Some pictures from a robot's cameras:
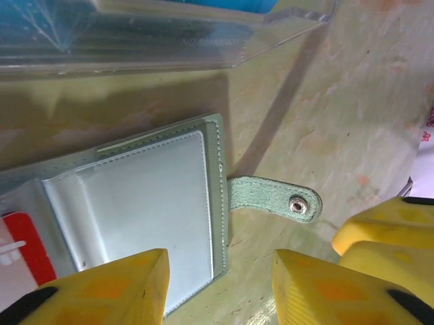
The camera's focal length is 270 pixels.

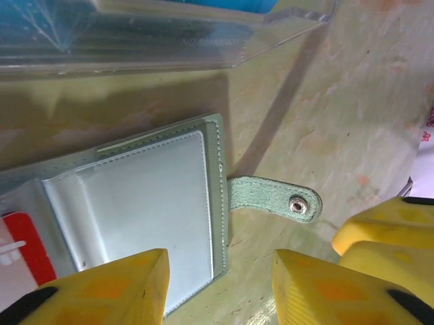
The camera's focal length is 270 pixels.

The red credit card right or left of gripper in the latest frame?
left
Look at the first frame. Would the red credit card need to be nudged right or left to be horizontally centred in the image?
right
